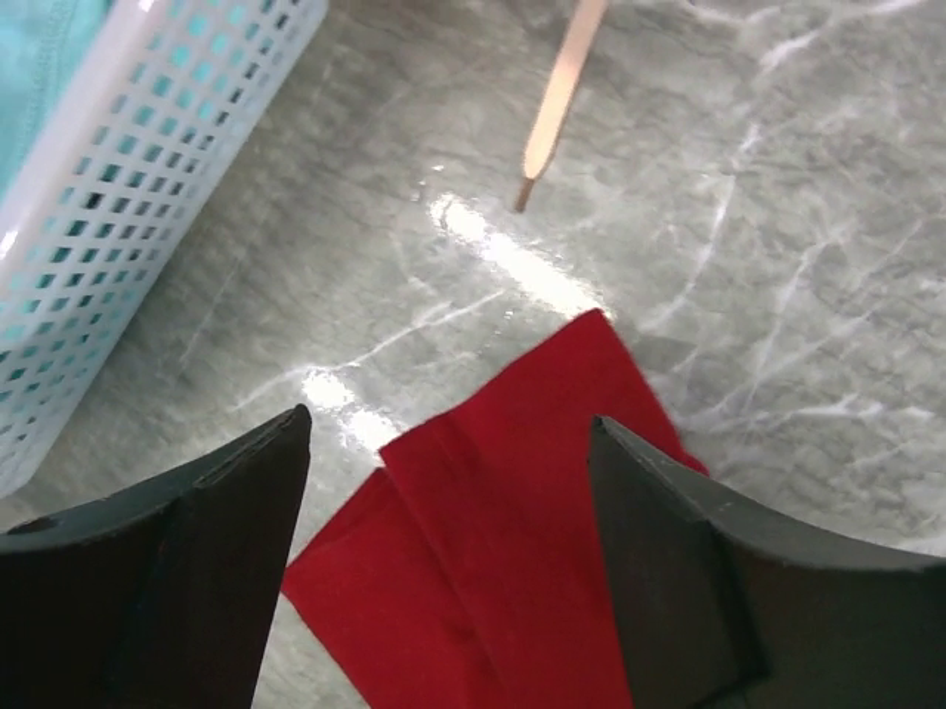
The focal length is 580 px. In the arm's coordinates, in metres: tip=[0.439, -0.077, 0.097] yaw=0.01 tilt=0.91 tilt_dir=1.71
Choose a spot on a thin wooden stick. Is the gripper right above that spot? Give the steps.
Thin wooden stick: at (557, 96)
Going straight down, the gripper lands at: (487, 407)
Gap right in the image: about 0.026 m
Gap up in the image: about 0.121 m
Image right, in the arm's axes = (cos(yaw), sin(yaw)) = (cos(0.01), sin(0.01)) = (1.000, 0.010)
Image up, in the arm's axes = (-sin(yaw), cos(yaw)) = (-0.010, 1.000)
Move = gap right * image right + gap up * image up = 0.026 * (1.000, 0.010) + 0.121 * (-0.010, 1.000) = (0.025, 0.121) m
Target = tip + move = (0.439, -0.077) + (0.025, 0.121) = (0.464, 0.044) m
Distance to move = sqrt(0.025^2 + 0.121^2) = 0.124 m
Lined up (within 0.02 m)? 0.124 >= 0.02, so no
